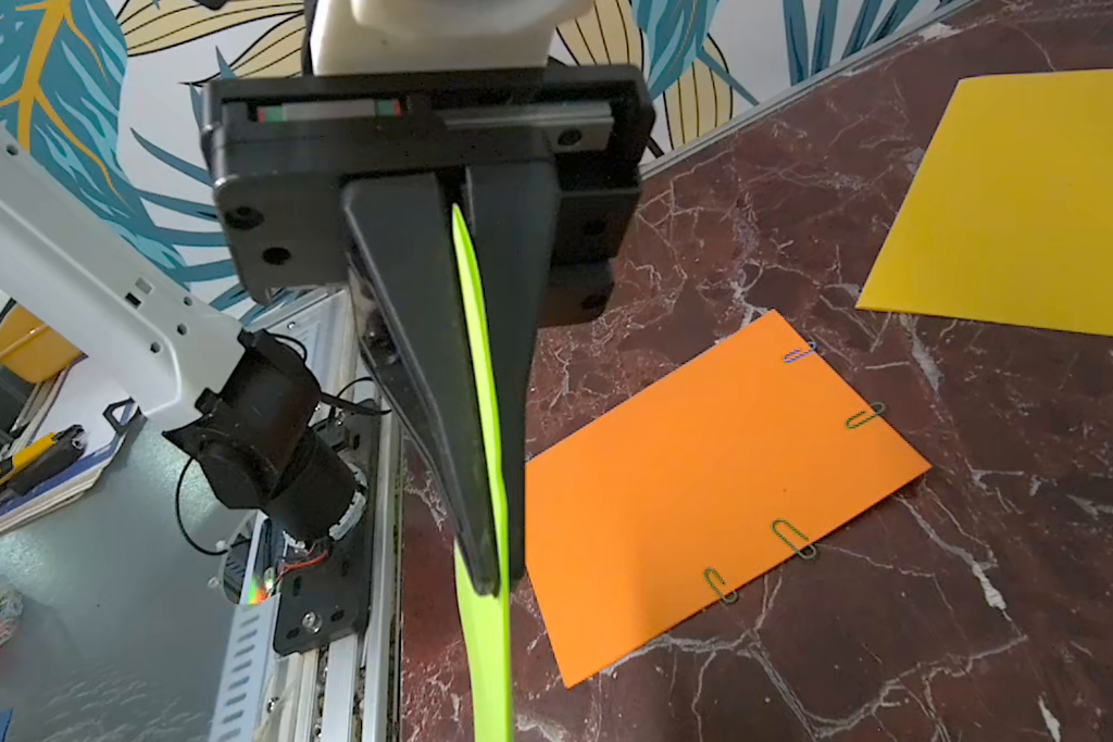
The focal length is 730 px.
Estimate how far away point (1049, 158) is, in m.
0.449
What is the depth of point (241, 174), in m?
0.145
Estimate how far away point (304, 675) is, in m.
0.470
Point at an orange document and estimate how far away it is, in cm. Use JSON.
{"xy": [676, 498], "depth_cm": 42.3}
